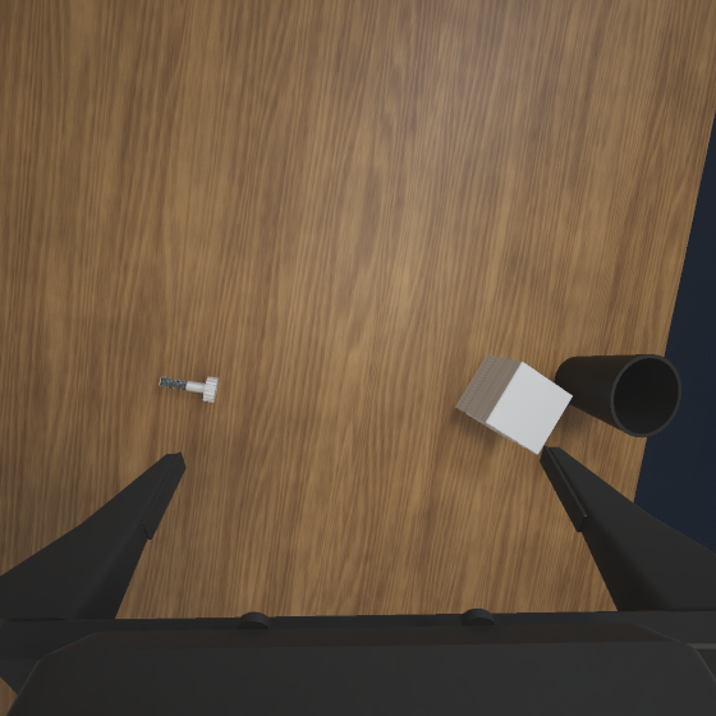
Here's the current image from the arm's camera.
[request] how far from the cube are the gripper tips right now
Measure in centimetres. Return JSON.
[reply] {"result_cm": 23.9}
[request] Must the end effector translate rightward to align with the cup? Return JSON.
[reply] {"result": true}
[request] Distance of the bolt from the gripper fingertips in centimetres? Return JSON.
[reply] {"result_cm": 23.2}
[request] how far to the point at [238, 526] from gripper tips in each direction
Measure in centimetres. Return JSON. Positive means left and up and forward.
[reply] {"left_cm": 10.0, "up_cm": -21.2, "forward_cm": 14.1}
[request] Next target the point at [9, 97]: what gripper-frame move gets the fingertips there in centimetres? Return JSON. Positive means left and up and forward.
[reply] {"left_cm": 23.5, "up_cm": 9.2, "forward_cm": 24.5}
